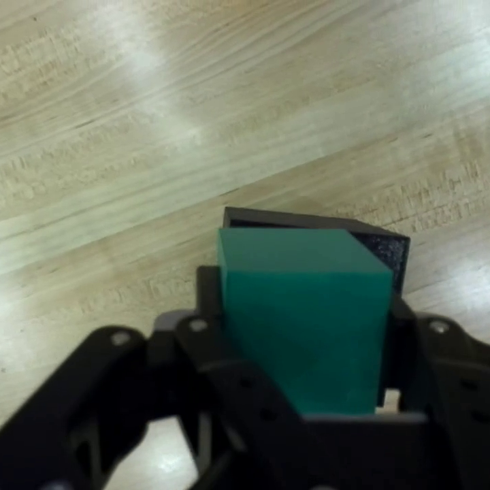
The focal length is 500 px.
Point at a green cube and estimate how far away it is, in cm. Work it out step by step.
Location: (307, 340)
Opposite edges: (226, 320), (387, 322)
Apparent size = sqrt((387 - 226)^2 + (322 - 320)^2) = 161 px
Real size ≈ 4.4 cm
Distance = focal length * real size / apparent size = 500 * 4.4 / 161 = 13.7 cm
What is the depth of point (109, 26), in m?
0.240
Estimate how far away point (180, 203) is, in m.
0.251
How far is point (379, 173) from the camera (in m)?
0.244
